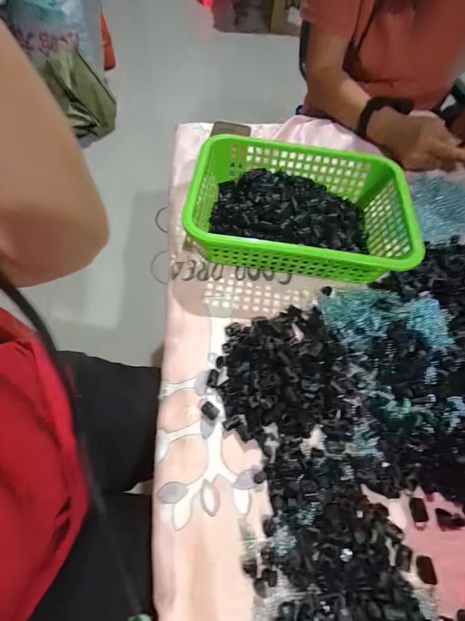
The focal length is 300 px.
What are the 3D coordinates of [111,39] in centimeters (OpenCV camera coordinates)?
(-43.7, -97.3, 109.0)

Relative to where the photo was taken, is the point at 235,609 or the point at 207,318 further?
the point at 207,318

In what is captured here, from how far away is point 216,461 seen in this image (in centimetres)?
31.0

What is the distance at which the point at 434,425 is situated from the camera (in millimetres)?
318

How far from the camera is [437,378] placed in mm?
339

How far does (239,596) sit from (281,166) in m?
0.52

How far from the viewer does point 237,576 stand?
261 mm

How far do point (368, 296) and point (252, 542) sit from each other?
0.31m

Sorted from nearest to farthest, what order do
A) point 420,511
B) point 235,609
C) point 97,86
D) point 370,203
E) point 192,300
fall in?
point 235,609
point 420,511
point 192,300
point 370,203
point 97,86

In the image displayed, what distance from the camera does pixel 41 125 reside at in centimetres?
11.6

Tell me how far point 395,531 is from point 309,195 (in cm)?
41.2

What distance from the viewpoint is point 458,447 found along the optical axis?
1.042 ft

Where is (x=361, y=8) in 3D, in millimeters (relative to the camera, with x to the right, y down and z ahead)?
(260, -608, 610)

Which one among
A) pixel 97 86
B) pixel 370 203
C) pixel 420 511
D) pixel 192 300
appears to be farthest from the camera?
pixel 97 86

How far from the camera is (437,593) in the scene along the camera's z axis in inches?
10.52

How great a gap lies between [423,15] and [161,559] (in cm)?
101.8

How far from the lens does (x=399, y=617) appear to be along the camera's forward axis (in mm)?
242

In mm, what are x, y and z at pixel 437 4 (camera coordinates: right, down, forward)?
(423, -631, 626)

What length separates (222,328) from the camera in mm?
382

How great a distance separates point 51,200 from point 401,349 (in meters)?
0.37

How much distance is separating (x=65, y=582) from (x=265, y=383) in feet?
1.02

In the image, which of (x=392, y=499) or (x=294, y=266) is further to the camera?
(x=294, y=266)
